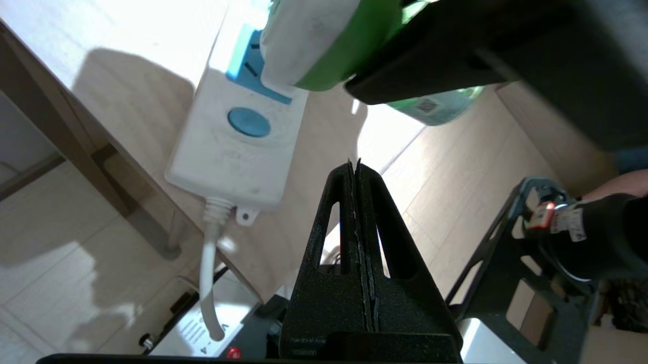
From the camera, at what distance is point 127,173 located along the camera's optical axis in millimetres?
826

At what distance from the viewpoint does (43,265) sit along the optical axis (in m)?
0.727

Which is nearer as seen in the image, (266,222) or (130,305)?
(266,222)

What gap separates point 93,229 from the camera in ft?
2.556

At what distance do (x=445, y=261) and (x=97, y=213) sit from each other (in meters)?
1.117

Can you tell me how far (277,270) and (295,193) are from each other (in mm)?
51

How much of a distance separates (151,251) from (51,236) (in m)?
0.209

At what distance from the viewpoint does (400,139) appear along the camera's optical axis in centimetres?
27.3

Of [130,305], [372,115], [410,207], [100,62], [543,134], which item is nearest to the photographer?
[100,62]

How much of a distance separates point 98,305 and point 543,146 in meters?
1.828

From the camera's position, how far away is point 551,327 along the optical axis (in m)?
0.369

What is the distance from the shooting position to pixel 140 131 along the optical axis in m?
0.180

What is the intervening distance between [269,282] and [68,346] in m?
0.807

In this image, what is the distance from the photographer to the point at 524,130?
5.133 ft

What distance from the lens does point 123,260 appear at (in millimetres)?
796

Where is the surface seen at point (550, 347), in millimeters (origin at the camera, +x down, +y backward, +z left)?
(174, -360, -250)

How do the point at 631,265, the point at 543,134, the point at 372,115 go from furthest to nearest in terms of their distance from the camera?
the point at 543,134
the point at 631,265
the point at 372,115

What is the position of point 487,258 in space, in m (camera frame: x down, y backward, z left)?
(0.079, -0.381, -0.190)

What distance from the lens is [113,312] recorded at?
772 millimetres

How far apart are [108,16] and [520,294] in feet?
1.467

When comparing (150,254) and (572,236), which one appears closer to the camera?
(572,236)

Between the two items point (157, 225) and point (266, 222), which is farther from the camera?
point (157, 225)

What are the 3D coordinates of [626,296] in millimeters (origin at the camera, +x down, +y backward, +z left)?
(473, -1449, -1349)
